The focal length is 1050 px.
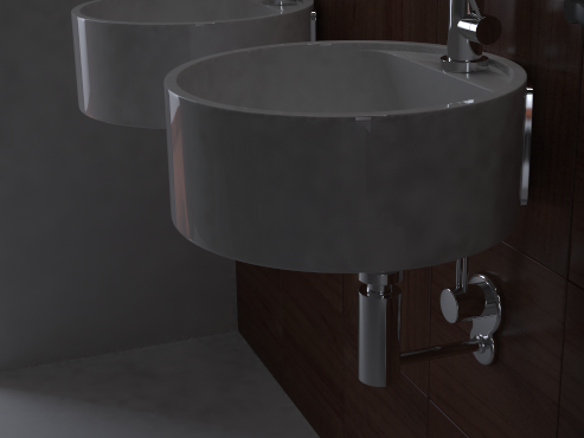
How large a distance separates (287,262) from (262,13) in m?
0.84

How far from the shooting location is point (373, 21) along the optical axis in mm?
1607

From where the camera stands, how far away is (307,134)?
3.42 feet

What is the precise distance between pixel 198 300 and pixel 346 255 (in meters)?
1.45

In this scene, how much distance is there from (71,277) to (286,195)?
4.55 feet

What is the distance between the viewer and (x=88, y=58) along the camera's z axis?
66.3 inches

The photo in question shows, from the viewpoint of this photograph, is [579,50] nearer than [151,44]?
Yes

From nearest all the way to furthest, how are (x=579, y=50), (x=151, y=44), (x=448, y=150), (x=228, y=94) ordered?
(x=448, y=150) → (x=579, y=50) → (x=228, y=94) → (x=151, y=44)

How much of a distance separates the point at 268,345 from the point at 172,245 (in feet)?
1.06

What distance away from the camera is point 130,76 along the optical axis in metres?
1.63

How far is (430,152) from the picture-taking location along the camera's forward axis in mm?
1060

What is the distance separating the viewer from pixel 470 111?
107 centimetres

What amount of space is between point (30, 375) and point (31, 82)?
2.19ft

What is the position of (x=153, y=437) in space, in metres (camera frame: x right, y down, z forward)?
(-0.28, 0.44, 2.11)

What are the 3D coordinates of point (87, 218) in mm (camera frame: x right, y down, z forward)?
(-459, -1, 2326)

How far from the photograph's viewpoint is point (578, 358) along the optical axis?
1233 mm

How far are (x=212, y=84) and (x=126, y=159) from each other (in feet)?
3.33

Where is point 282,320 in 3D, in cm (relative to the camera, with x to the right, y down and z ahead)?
(-2, 21, 223)

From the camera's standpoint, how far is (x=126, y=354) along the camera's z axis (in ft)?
8.02

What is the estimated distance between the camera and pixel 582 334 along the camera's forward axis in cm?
122

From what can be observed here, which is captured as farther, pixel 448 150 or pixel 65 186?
pixel 65 186

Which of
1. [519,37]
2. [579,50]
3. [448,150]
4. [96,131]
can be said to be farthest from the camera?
[96,131]

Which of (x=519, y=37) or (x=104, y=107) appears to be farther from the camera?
(x=104, y=107)
